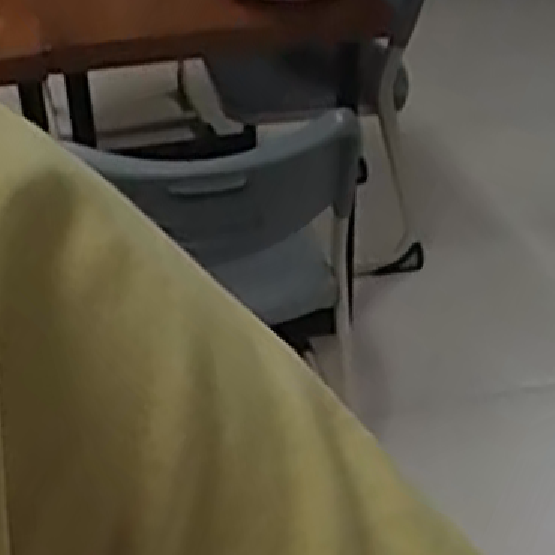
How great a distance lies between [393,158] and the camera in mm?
2274

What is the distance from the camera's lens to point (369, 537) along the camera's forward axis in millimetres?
158

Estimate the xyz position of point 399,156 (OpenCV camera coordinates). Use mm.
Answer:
(274, -271, 2269)

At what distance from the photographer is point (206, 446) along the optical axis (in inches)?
5.54

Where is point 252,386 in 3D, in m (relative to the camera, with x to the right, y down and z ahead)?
(-0.004, 0.017, 0.155)

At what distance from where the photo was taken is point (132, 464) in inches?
5.29

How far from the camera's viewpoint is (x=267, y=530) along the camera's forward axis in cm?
14.3

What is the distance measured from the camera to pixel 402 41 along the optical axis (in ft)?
7.09

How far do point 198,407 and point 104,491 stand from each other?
0.74 inches

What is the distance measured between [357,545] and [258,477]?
0.87 inches

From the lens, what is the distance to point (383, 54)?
85.65 inches

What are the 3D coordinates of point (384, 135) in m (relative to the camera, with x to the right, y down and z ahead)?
(0.240, -0.318, 2.267)

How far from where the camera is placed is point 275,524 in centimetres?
14.5

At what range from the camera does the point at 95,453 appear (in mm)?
133
